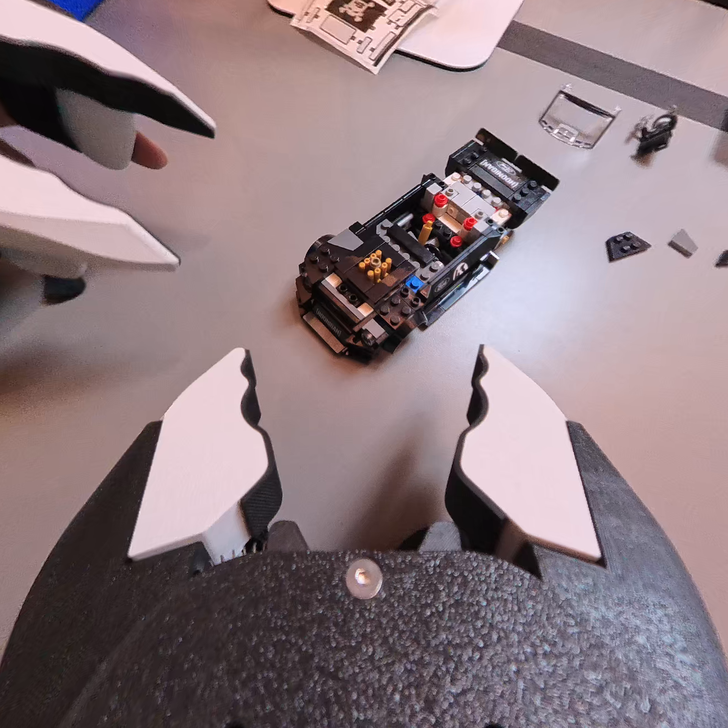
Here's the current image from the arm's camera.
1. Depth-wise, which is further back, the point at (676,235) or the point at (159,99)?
the point at (676,235)
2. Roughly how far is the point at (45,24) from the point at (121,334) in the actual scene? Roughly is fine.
about 13 centimetres
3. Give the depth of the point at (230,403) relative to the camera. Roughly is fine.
about 9 centimetres
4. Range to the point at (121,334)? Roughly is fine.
about 18 centimetres
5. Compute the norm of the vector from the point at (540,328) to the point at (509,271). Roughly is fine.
about 4 centimetres
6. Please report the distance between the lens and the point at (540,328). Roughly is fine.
about 19 centimetres
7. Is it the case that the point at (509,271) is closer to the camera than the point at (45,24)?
no
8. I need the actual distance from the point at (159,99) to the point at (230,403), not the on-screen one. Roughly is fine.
about 15 centimetres
